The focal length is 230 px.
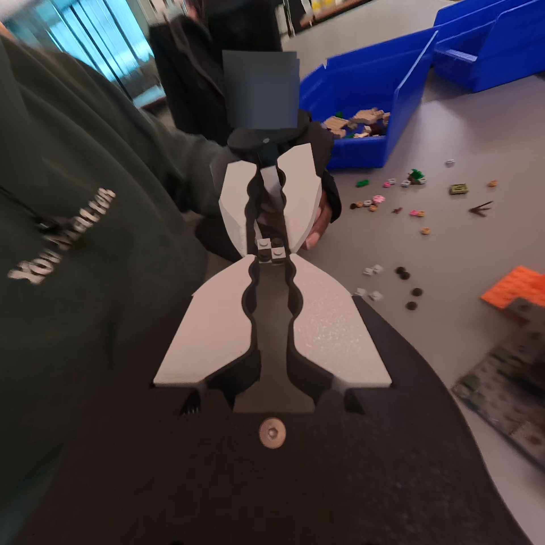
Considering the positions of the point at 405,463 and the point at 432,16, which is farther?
the point at 432,16

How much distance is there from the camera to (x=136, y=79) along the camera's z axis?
3.88 meters

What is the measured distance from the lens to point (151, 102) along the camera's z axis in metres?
3.01

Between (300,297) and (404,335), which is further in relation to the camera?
(404,335)

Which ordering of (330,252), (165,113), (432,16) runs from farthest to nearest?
(165,113) → (432,16) → (330,252)

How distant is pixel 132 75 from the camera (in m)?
3.92

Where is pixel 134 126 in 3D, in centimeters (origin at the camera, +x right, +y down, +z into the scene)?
(-19.1, -20.1, 31.5)

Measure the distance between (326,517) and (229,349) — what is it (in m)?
0.04

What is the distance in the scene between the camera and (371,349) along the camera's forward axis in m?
0.07

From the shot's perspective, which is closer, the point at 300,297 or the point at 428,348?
the point at 300,297

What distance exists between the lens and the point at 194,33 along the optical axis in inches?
44.27

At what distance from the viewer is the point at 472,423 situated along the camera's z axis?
151mm

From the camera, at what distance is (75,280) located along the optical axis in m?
0.20

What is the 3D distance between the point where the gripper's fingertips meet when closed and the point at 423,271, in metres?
0.17

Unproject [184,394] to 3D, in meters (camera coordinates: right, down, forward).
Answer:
(-0.023, 0.032, 0.061)

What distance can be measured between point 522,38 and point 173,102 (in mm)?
1215

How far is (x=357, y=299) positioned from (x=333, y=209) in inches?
6.04

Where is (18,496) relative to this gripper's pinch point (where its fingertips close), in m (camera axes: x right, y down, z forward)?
(-0.199, 0.183, 0.034)

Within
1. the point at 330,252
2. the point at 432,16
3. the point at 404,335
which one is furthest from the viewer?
the point at 432,16

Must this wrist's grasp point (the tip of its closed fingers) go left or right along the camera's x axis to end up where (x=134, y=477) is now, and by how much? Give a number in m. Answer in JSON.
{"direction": "left", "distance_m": 0.026}

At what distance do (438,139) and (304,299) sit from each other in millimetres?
432

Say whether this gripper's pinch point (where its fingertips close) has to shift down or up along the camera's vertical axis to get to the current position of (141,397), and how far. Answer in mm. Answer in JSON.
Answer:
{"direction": "down", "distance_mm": 41}

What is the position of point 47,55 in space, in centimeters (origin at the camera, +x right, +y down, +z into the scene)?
(-24.6, -23.8, 25.1)

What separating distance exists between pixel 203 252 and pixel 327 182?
0.22 m

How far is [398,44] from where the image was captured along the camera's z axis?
1.438ft

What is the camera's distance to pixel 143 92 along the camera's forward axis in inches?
150.77

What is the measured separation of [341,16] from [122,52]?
4.69 metres
